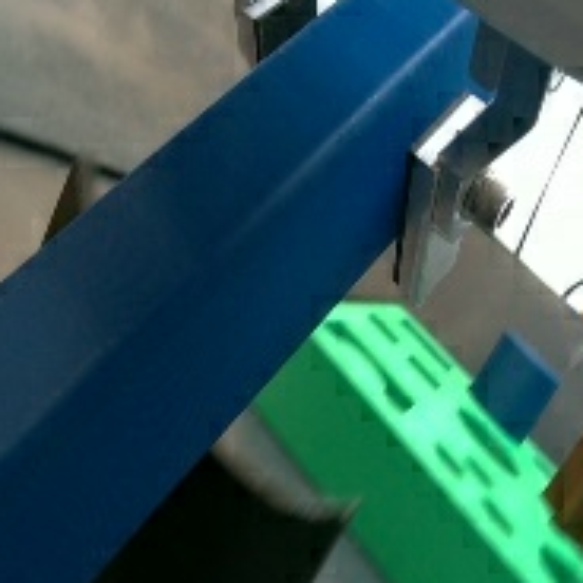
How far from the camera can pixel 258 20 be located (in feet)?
0.44

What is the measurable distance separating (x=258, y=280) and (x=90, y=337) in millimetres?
31

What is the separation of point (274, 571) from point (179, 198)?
0.07 m

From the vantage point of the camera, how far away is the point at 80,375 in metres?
0.08

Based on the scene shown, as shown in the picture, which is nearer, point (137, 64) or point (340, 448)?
point (340, 448)

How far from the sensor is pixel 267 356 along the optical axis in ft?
0.36

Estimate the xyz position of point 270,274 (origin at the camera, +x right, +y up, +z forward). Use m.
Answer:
(-0.004, 0.003, 0.101)

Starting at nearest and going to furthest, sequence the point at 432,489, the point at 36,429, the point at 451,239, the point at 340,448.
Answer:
1. the point at 36,429
2. the point at 451,239
3. the point at 432,489
4. the point at 340,448

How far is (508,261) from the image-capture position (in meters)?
0.51

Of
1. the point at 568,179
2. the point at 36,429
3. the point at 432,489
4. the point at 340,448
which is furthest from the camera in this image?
the point at 568,179

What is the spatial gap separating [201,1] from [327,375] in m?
0.38

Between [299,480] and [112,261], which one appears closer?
[112,261]

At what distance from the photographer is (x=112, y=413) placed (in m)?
0.09

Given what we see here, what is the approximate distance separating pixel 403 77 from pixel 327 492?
0.637 ft

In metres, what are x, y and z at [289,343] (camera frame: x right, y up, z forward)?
(0.000, -0.009, 0.114)

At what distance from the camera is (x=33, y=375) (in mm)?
85

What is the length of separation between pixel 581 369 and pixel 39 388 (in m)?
0.51

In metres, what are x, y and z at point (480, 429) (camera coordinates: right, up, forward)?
(0.142, -0.078, 0.361)

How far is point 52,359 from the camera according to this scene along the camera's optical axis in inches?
3.39

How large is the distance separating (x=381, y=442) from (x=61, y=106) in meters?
0.28

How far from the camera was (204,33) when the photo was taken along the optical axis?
20.19 inches

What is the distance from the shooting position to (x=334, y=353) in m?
0.27

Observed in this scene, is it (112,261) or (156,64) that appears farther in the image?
(156,64)
